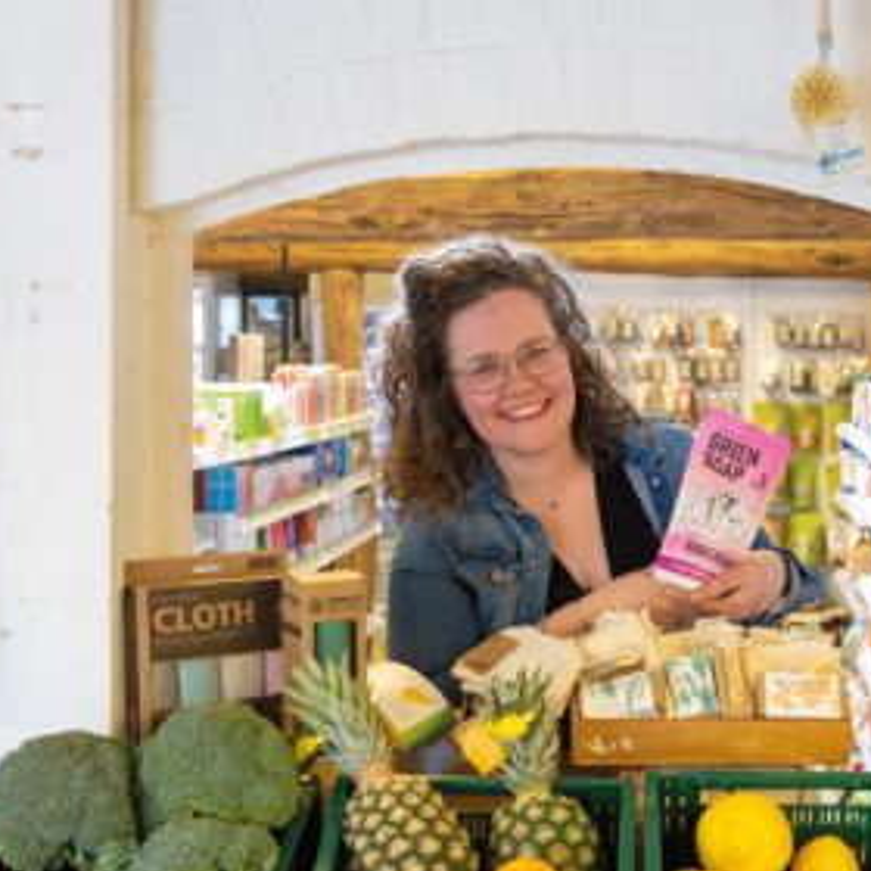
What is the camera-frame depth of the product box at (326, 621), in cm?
275.7
